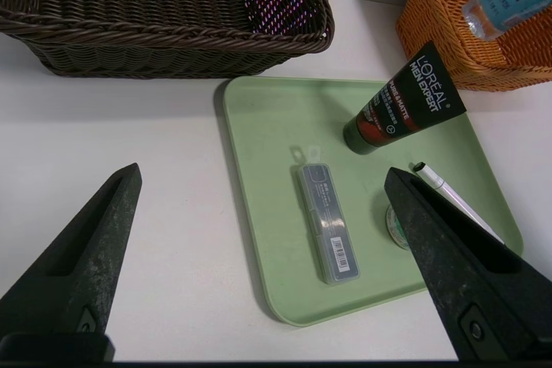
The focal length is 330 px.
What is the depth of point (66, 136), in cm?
29.7
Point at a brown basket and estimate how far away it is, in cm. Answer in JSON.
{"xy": [133, 39], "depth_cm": 24.1}
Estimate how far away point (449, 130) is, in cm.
47.7
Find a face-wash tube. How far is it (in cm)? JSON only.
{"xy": [417, 101], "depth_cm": 32.0}
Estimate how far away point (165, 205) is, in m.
0.305
